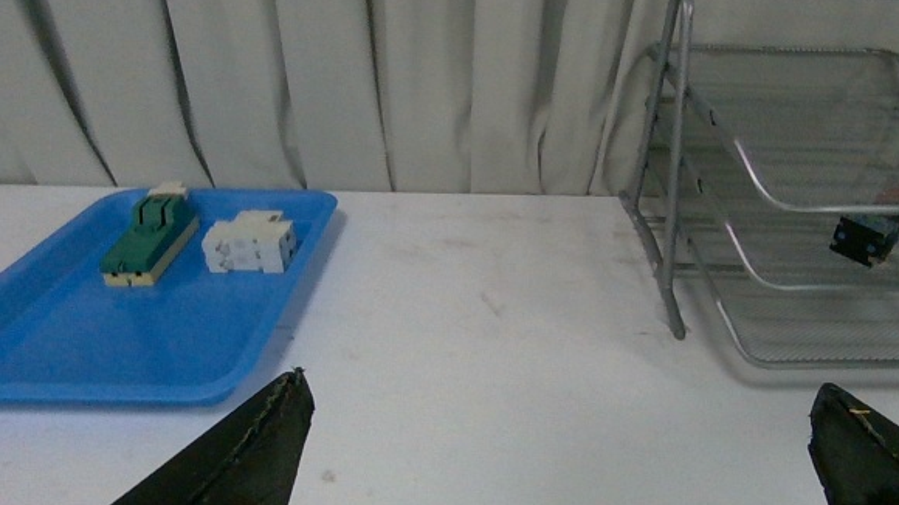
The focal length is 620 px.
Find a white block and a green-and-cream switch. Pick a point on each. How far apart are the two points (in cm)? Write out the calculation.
White block: pixel (248, 243), depth ≈ 58.1 cm
Green-and-cream switch: pixel (149, 236), depth ≈ 59.2 cm
Difference in the image plane ≈ 10.1 cm
Depth difference = 59.2 − 58.1 = 1.1 cm
Distance = √(difference in the image plane² + depth difference²) = √(10.1² + 1.1²) = 10.2 cm
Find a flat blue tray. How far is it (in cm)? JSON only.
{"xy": [93, 332], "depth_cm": 51.9}
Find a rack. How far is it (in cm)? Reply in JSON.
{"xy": [682, 161], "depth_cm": 54.7}
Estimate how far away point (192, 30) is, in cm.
63.4
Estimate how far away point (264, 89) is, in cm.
66.5
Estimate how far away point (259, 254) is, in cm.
58.6
